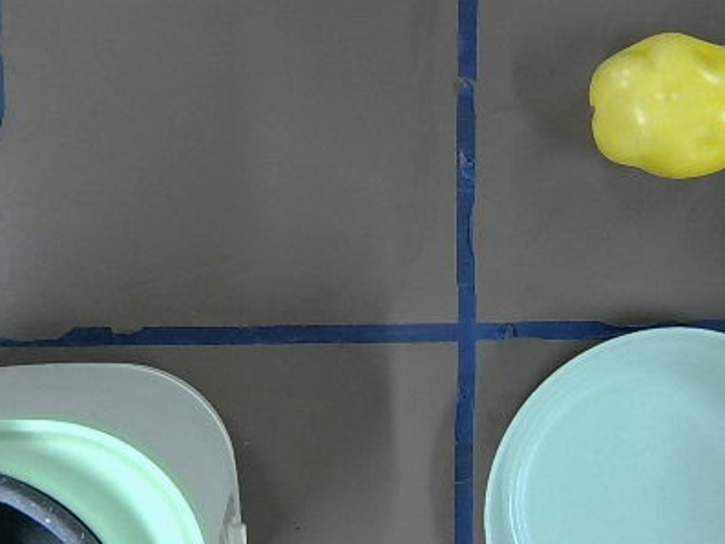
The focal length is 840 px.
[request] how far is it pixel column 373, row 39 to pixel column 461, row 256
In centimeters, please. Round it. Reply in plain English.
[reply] As the crow flies, pixel column 373, row 39 to pixel column 461, row 256 is 12 cm.
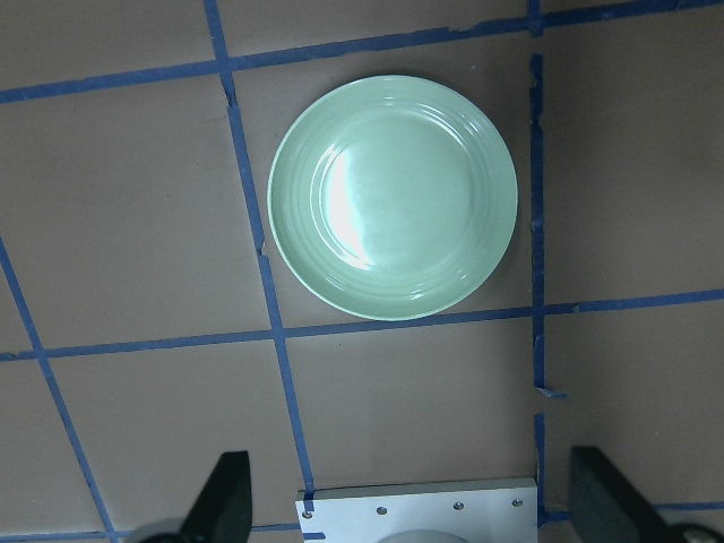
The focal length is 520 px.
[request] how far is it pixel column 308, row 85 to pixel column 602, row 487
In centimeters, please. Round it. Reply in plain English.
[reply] As the crow flies, pixel column 308, row 85 to pixel column 602, row 487 is 36 cm.
